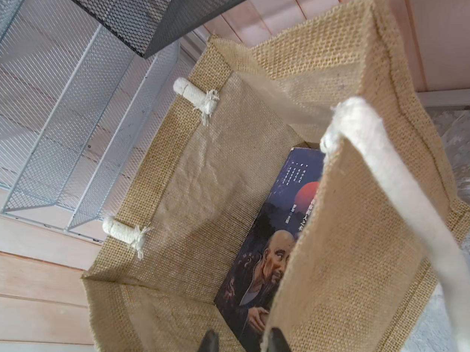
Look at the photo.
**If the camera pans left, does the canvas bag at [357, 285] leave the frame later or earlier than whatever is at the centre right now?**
earlier

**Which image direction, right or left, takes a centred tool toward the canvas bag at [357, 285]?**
right

